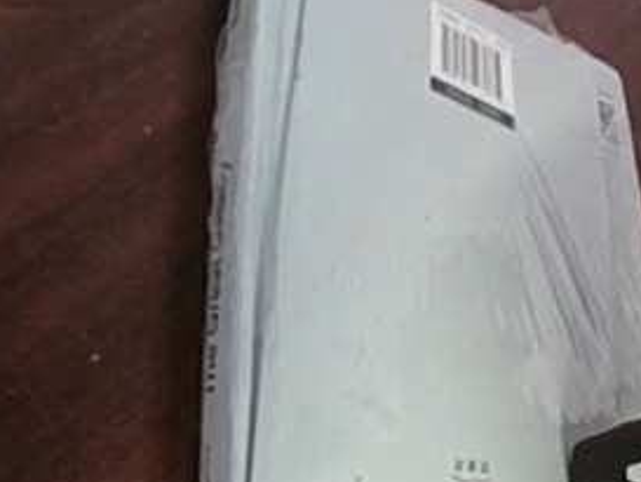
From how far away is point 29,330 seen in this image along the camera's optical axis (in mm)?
156

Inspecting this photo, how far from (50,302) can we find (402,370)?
3.11 inches

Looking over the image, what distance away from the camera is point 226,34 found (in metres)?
0.199

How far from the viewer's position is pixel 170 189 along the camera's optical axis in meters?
0.184

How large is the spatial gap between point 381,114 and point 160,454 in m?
0.099

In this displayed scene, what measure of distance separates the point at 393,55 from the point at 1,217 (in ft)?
0.361

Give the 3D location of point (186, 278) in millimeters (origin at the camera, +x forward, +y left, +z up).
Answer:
(179, 31, -9)

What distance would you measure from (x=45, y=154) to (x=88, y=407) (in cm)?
5.6

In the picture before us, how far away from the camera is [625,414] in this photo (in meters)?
0.215

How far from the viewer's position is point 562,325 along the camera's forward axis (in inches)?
8.31

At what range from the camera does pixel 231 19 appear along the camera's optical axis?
0.655ft

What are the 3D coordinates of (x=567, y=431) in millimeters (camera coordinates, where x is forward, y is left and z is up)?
(200, -65, -51)

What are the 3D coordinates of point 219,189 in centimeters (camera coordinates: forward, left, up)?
(18.0, 2.3, 1.2)

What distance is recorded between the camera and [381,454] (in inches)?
6.61

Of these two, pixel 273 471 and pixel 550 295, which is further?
pixel 550 295

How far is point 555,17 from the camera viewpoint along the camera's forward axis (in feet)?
0.985

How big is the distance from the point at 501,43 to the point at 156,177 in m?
0.119

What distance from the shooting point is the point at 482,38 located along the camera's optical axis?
23.3cm

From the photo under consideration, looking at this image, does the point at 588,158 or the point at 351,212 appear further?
the point at 588,158

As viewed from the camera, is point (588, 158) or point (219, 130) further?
point (588, 158)

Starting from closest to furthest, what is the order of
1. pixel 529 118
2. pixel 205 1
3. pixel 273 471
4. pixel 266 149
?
pixel 273 471, pixel 266 149, pixel 205 1, pixel 529 118

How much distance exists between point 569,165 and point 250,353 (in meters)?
0.127

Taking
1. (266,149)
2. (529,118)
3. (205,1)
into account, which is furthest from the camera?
(529,118)
